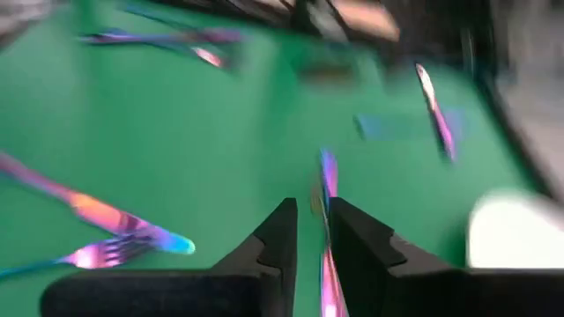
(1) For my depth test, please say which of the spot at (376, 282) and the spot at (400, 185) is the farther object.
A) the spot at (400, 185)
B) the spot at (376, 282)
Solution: A
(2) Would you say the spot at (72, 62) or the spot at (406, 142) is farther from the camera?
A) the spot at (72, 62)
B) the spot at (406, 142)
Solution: B
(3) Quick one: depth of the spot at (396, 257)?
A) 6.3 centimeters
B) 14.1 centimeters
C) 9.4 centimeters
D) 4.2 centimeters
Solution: A
